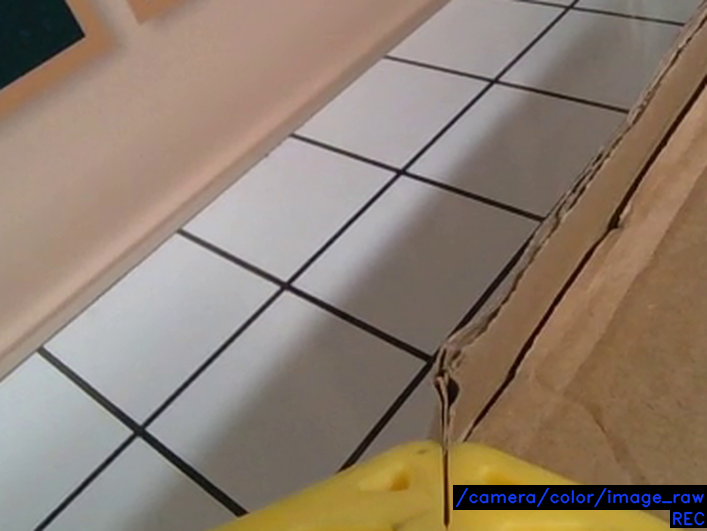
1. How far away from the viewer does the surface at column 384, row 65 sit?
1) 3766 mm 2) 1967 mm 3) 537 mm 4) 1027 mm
3) 537 mm
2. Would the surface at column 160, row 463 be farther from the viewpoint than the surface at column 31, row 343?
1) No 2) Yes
1) No
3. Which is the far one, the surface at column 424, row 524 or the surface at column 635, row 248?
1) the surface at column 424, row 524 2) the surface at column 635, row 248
2) the surface at column 635, row 248
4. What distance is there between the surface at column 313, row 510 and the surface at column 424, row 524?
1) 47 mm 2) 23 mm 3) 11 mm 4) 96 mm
3) 11 mm
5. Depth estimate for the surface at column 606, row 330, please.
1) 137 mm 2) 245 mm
1) 137 mm
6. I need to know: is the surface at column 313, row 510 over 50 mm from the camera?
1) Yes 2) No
1) Yes
